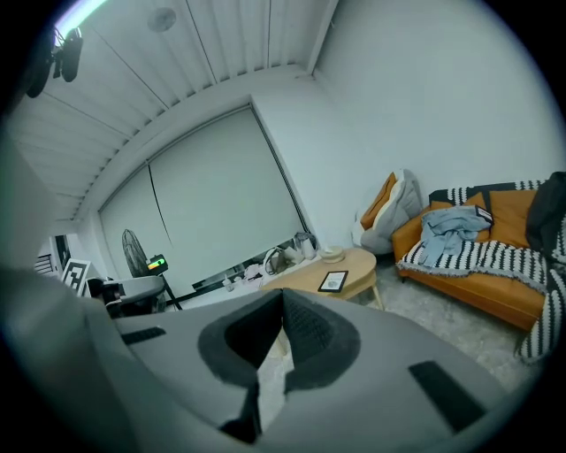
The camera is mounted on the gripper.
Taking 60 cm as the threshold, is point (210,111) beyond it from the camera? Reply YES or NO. YES
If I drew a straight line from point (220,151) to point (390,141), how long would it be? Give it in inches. Roughly 76 in
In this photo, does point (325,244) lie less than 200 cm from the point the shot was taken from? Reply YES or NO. YES
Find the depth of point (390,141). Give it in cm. Roughly 99 cm
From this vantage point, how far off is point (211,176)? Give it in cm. Roughly 149 cm
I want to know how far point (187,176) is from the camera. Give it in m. Roughly 1.44 m
